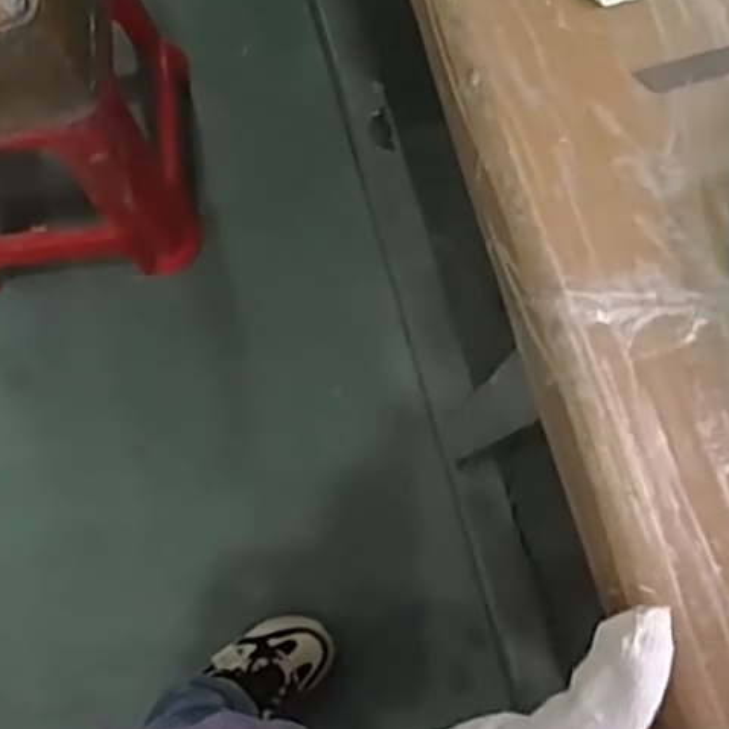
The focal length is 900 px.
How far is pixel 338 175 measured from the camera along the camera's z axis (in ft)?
4.510

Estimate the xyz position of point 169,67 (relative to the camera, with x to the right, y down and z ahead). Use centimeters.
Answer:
(-28.8, -43.9, 127.0)

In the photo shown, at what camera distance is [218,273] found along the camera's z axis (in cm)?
133.8

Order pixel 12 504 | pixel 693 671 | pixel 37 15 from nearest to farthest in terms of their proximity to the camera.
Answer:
1. pixel 693 671
2. pixel 37 15
3. pixel 12 504

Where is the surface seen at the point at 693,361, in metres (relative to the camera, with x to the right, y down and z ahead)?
(0.174, -0.003, 0.493)

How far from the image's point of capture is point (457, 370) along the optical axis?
1.104m

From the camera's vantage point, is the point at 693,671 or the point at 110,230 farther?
the point at 110,230

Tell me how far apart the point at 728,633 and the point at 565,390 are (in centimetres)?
14.2

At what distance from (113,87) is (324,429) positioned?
1.900 ft

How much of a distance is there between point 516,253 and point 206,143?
0.978m

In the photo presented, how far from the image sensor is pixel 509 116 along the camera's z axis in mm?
515

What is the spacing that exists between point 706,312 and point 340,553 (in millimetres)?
863

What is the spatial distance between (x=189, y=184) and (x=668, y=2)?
3.139 ft

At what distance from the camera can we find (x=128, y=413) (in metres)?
1.319

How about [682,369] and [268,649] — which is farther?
[268,649]

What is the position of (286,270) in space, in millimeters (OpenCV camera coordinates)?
(-120, -146, 1347)

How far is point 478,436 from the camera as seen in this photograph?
94.7 cm

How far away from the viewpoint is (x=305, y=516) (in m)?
1.296

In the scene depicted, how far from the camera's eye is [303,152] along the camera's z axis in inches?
55.29

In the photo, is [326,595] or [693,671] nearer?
[693,671]

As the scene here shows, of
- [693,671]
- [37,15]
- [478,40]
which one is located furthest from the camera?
[37,15]

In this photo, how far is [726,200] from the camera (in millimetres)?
513

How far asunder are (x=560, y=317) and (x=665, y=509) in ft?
0.366
